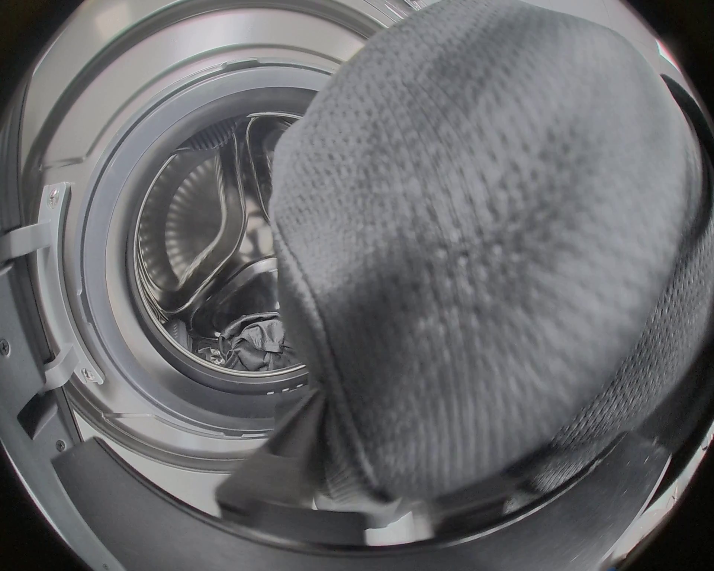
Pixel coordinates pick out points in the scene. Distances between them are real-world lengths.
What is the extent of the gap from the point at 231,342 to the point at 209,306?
0.142m

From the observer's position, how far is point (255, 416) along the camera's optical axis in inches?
6.19

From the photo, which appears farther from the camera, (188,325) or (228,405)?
(188,325)

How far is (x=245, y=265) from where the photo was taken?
0.353 meters

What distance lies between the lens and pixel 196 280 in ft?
1.017

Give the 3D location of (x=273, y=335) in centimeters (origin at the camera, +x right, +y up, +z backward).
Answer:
(-14.1, -8.3, -30.3)

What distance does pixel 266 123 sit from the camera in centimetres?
28.4

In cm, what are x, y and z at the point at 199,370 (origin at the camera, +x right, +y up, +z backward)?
(-16.5, -8.9, -15.8)

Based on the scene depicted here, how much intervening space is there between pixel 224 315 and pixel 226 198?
0.804 ft

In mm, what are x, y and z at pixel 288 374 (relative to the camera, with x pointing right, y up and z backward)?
(-95, -122, -242)

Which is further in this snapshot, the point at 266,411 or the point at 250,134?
the point at 250,134

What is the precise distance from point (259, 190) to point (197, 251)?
16.4 cm

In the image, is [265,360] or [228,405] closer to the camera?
[228,405]

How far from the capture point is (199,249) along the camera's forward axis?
29.6 cm

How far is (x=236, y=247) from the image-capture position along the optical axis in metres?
0.327

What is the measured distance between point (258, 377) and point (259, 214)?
0.284 meters

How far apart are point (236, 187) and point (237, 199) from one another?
0.074ft

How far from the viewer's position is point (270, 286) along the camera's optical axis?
0.410 m

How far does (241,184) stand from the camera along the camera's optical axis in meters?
0.297

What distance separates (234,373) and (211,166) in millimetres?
349

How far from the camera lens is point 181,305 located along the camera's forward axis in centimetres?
30.3
